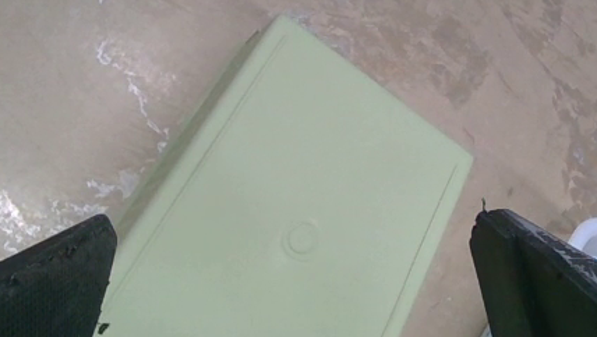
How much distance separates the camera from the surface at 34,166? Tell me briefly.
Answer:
Approximately 42.6 centimetres.
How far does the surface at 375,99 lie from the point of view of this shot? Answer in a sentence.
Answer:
Its depth is about 43.8 centimetres.
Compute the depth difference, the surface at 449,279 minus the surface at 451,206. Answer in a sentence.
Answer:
Depth difference is 8.5 centimetres.
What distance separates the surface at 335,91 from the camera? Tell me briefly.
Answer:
Maybe 42.8 centimetres.
